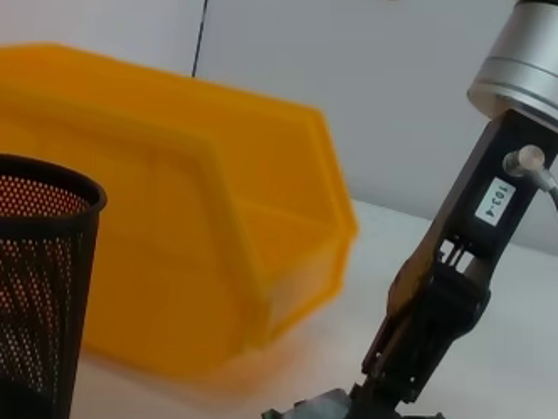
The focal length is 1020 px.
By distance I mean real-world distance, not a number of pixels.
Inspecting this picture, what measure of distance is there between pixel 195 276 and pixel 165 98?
161 millimetres

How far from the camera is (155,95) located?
22.93 inches

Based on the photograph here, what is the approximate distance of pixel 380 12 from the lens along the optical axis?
871 mm

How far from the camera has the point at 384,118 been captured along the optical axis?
887 mm

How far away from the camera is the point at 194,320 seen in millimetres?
460

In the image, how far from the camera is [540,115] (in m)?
0.410

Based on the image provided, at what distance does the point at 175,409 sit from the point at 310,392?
0.076 m

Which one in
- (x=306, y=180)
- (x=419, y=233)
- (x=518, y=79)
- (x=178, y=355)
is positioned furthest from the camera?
(x=419, y=233)

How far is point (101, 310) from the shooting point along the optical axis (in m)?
0.482

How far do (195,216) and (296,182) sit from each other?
12.1 cm

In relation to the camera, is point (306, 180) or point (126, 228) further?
point (306, 180)

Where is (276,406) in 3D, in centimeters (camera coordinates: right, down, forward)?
(-0.1, 9.1, 48.0)

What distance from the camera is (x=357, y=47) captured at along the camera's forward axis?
88.3 centimetres

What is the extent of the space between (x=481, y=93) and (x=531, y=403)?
192 millimetres

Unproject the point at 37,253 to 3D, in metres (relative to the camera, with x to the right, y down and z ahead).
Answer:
(-0.081, 0.015, 0.342)

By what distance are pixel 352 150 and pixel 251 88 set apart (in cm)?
10.8

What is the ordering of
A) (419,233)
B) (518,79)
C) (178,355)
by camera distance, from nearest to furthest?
(518,79), (178,355), (419,233)

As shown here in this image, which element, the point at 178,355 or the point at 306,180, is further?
the point at 306,180

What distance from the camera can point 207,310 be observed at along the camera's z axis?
0.455 m

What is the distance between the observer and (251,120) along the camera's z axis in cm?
56.0

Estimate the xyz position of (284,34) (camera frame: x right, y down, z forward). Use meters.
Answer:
(0.005, -0.155, 0.903)

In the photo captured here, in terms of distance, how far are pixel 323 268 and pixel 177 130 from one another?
128 mm
